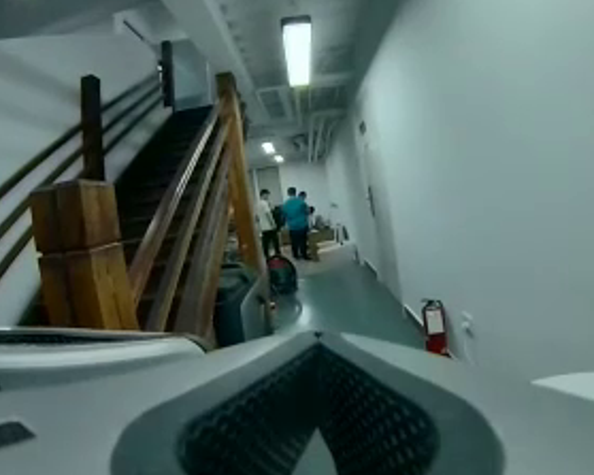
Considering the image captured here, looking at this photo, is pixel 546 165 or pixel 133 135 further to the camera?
pixel 133 135

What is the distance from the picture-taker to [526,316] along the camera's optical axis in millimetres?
1033

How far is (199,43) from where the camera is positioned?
2.134 meters

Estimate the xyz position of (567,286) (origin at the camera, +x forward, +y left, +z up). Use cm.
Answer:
(79.0, -79.0, -17.6)

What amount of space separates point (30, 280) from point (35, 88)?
1.600 metres

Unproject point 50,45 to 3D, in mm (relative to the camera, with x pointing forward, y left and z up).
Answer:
(2312, 2379, 1683)

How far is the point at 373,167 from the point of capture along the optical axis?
323.3cm

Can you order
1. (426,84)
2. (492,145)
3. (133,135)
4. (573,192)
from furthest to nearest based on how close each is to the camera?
(133,135) → (426,84) → (492,145) → (573,192)

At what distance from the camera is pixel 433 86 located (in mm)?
1433

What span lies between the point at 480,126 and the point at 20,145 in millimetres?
3053

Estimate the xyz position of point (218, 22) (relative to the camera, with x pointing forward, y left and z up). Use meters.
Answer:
(1.945, 0.584, 1.492)

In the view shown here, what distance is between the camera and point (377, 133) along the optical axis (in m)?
2.805

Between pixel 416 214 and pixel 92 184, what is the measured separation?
6.485 ft

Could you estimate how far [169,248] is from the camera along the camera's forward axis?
57.67 inches

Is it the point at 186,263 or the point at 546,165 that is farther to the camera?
the point at 186,263

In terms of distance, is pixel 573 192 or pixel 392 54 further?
pixel 392 54

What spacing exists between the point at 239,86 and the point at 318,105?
1.423 metres

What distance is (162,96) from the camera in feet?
15.803

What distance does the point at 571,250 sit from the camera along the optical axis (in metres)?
0.748

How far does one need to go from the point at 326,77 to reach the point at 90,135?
2.533 m

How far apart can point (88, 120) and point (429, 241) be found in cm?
325.8

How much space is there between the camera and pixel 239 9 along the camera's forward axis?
2.021 meters

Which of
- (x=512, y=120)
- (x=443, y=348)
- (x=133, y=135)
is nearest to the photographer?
(x=512, y=120)
